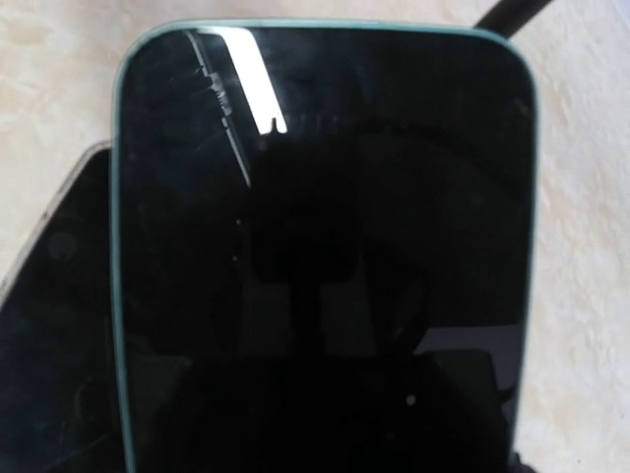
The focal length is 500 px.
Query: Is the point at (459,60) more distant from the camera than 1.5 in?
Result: yes
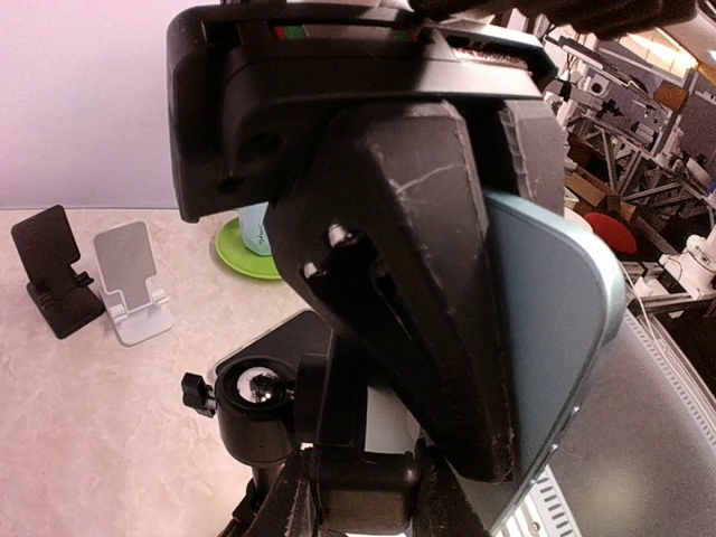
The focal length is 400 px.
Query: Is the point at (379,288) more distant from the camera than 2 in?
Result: yes
